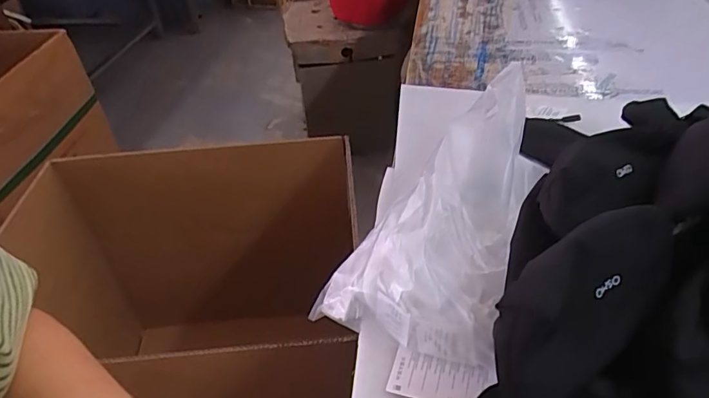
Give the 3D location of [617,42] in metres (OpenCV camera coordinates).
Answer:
(0.472, -0.280, 0.905)

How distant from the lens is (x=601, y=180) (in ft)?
1.402

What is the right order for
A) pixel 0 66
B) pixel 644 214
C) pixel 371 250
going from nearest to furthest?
pixel 644 214
pixel 371 250
pixel 0 66

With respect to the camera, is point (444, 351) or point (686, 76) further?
point (686, 76)

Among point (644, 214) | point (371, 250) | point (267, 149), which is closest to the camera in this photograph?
point (644, 214)

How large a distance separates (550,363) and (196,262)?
932 mm

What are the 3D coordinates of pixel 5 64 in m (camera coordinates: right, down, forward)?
(-1.101, -0.426, 1.595)

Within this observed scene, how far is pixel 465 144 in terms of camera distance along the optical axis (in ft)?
1.812

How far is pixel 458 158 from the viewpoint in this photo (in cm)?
54.7

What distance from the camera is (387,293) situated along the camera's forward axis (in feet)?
1.455

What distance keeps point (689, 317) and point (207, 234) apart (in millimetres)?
928

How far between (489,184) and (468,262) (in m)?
0.135

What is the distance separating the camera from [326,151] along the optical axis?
1.025 metres

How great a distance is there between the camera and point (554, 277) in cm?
33.1

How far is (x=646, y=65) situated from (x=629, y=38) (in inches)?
3.14

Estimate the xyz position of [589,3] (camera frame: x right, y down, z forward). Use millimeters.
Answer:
(504, -420, 1085)

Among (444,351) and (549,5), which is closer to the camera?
(444,351)

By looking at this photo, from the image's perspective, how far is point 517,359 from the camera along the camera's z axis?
34.3cm

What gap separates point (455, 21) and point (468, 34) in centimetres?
6.8

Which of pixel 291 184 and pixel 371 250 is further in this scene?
pixel 291 184

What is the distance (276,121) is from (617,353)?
212.2cm

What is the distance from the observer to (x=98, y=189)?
1.075 m

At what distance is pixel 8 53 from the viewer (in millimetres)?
1598
